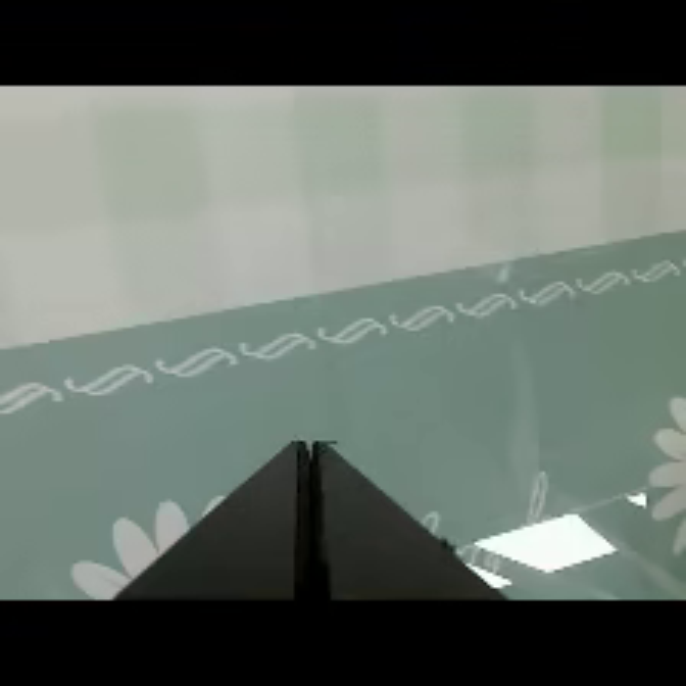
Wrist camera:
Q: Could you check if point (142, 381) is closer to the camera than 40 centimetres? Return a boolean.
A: true
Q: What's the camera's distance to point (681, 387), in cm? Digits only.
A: 39.2
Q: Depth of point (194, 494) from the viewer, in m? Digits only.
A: 0.299
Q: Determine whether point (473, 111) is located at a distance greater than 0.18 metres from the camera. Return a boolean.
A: true
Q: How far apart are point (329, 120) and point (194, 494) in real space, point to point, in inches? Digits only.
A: 6.3
